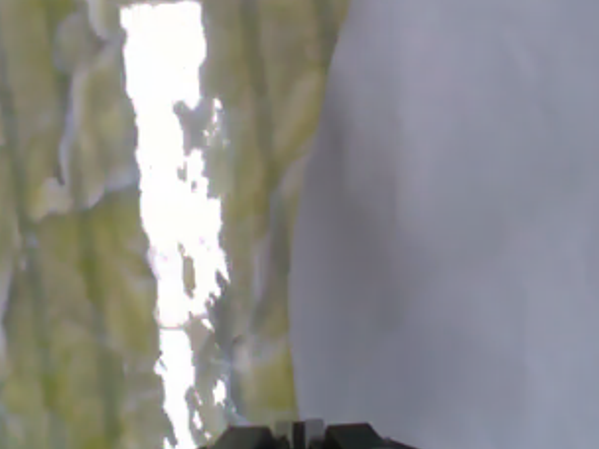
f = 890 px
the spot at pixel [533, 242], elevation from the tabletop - 0.076 m
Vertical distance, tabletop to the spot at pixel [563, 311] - 0.078 m
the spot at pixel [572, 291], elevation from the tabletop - 0.076 m
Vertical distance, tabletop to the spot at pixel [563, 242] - 0.074 m
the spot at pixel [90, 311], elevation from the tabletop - 0.000 m
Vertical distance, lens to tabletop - 0.411 m
